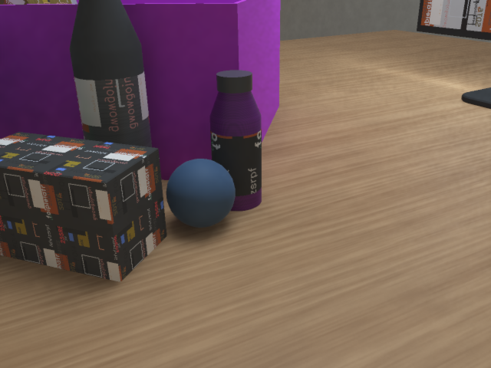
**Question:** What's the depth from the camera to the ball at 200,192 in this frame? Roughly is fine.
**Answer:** About 37 centimetres.

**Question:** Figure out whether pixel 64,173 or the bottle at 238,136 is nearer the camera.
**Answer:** Pixel 64,173.

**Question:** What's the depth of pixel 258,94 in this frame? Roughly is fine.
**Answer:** About 55 centimetres.

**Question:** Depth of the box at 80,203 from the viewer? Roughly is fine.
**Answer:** About 32 centimetres.

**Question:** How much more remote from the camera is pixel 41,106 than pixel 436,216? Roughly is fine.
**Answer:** About 7 centimetres.

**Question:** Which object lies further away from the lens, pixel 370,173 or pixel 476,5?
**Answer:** Pixel 476,5.

